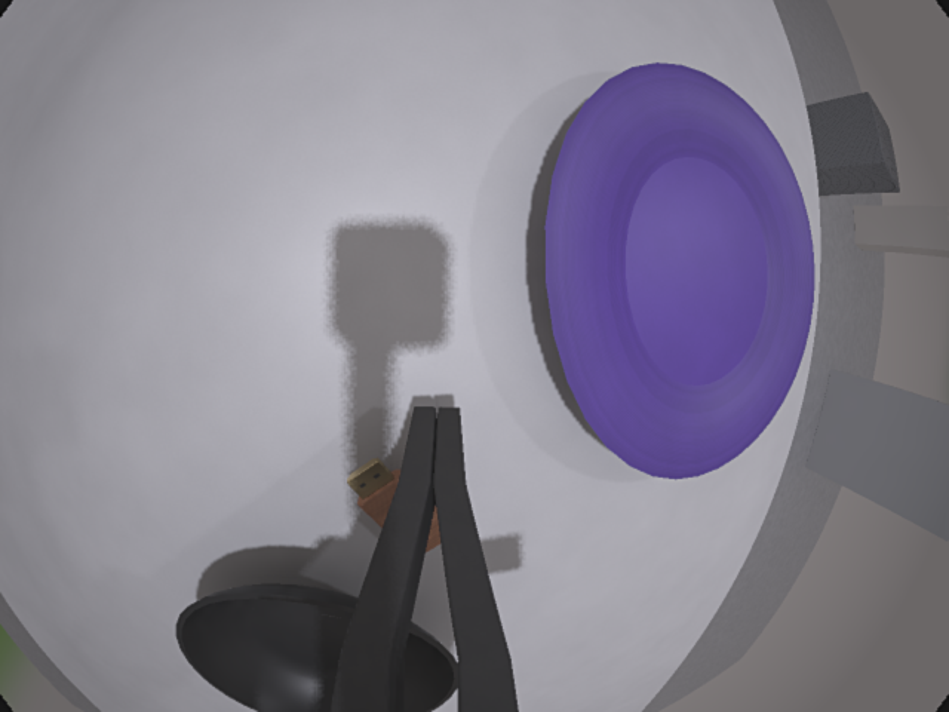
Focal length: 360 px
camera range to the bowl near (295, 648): 12.4 cm
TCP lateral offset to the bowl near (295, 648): left 7.9 cm
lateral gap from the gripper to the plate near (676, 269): right 9.5 cm
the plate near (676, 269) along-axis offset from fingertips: 5.3 cm
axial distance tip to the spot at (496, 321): 2.9 cm
